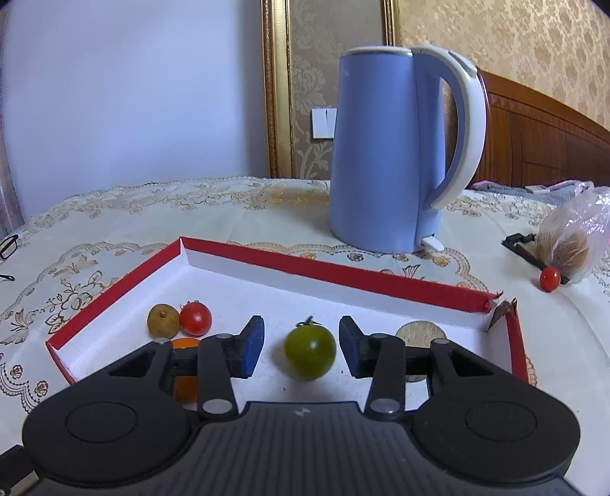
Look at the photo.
**Looking at the picture, what's the actual width of the red tomato at (195, 316)?
A) 1.1 inches
B) 1.6 inches**
A

**Give me the depth of the red tomato at (195, 316).
A) 29.1 inches
B) 8.0 inches
C) 4.2 inches
D) 15.2 inches**
B

